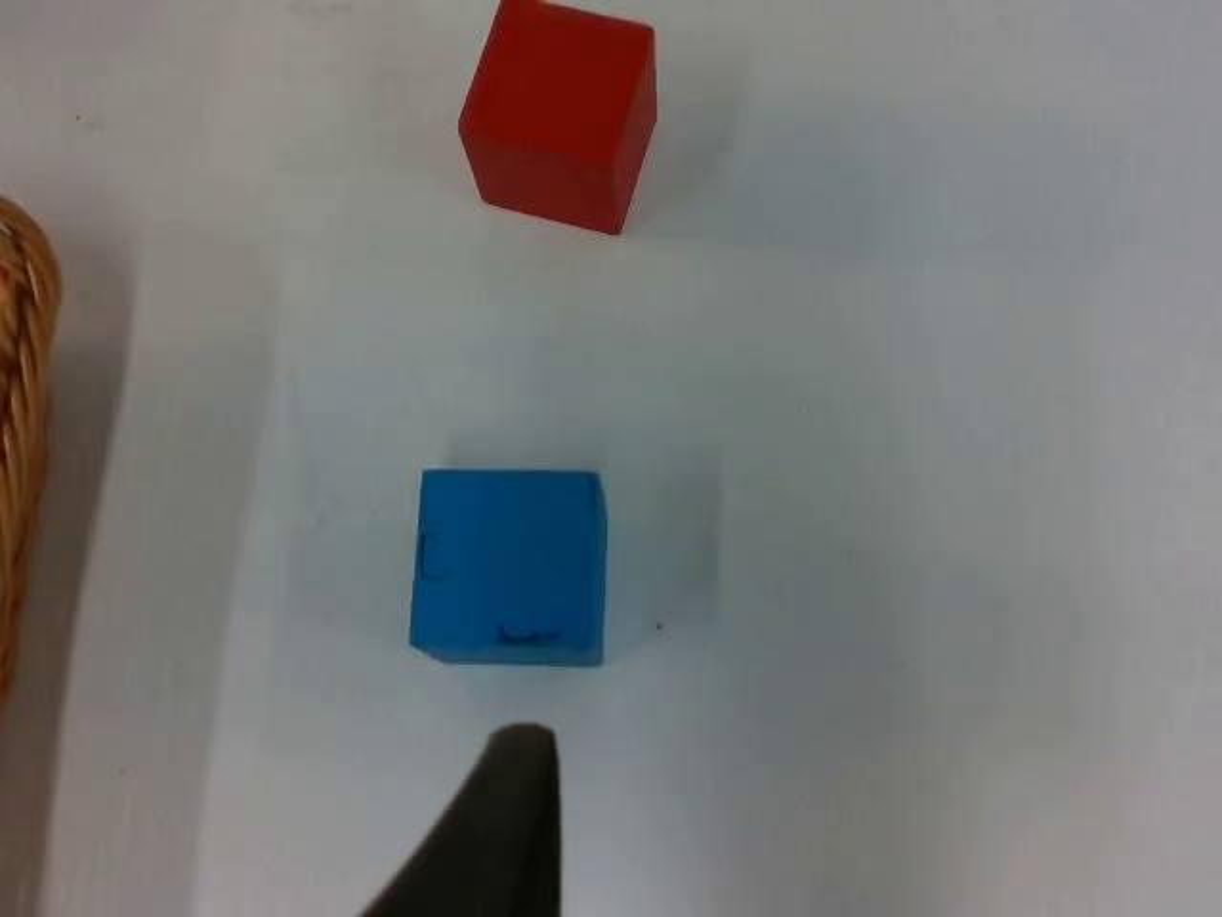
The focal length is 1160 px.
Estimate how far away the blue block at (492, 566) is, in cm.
31.0
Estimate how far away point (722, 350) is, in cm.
37.8
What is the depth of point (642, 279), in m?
0.387
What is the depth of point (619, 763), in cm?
34.5
